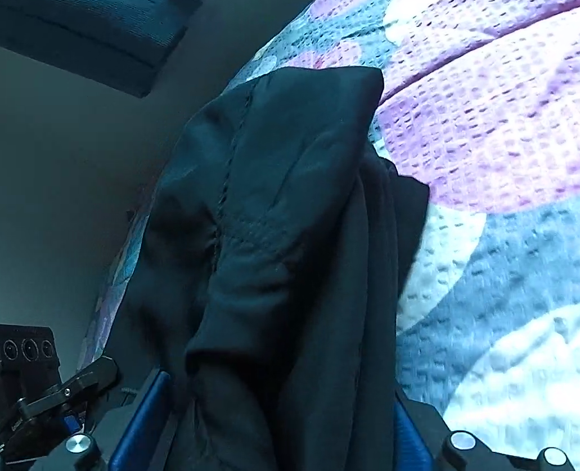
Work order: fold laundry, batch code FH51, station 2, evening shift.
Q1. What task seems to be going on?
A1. Handling or folding a dark garment

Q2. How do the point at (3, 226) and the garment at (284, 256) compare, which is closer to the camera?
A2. the garment at (284, 256)

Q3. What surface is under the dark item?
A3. A colorful patterned quilted cover

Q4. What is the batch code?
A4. The batch code is FH51.

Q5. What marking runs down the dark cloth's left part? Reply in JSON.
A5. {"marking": "stitched seam"}

